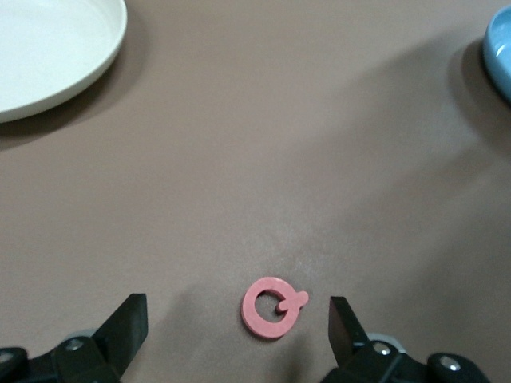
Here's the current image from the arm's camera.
For alignment with the cream plate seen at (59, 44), how should the TCP move sideways and vertically in the tool frame?
left by 6 inches and up by 7 inches

Give me the depth of the cream plate.
approx. 10 inches

